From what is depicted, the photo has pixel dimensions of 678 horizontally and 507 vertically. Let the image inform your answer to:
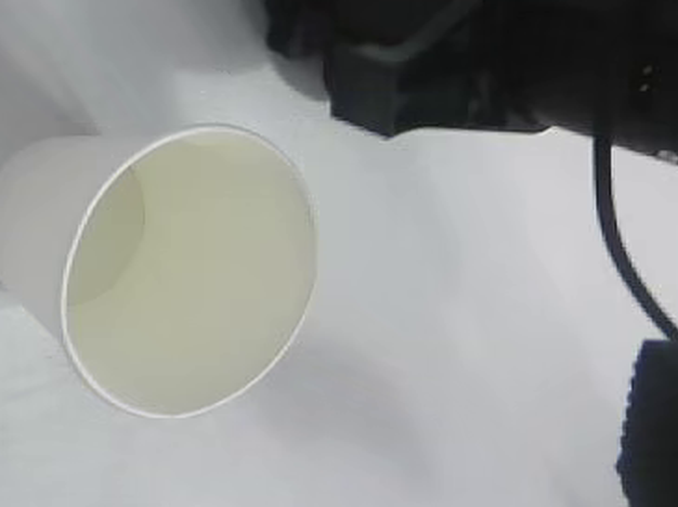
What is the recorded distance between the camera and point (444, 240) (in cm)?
37.8

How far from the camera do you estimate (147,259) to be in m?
0.287

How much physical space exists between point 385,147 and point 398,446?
12.0cm

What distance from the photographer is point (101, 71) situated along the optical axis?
0.895 feet

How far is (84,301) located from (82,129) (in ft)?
0.168

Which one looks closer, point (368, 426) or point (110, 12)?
point (110, 12)

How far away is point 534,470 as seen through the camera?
17.59 inches

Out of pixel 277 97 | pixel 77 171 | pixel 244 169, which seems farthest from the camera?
pixel 277 97

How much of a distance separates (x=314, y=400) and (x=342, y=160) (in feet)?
0.286

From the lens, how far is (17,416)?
0.913 feet

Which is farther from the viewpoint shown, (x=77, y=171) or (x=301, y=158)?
(x=301, y=158)

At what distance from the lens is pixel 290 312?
0.783 ft

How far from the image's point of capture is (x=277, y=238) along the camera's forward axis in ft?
0.799

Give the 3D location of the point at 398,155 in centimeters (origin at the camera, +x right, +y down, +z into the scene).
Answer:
(2.2, -3.6, 35.4)

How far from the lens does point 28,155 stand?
0.829 feet

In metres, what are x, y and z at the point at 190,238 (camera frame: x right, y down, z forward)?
(-0.043, -0.004, 0.275)

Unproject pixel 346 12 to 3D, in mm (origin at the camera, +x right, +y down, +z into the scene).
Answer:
(2, -69, 268)

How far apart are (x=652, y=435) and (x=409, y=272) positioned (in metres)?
0.250

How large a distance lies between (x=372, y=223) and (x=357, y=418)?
0.074 metres

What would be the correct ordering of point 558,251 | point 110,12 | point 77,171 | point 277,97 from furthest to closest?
point 558,251, point 277,97, point 110,12, point 77,171

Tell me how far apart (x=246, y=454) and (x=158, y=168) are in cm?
11.2

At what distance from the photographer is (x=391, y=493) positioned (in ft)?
1.274

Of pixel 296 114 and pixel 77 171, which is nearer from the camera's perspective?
pixel 77 171
